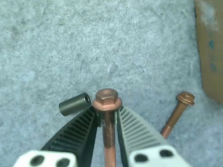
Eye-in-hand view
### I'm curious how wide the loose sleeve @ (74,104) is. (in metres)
0.018 m

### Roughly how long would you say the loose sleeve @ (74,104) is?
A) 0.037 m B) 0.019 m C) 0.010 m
A)

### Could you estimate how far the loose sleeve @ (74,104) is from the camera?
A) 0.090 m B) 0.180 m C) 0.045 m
B)

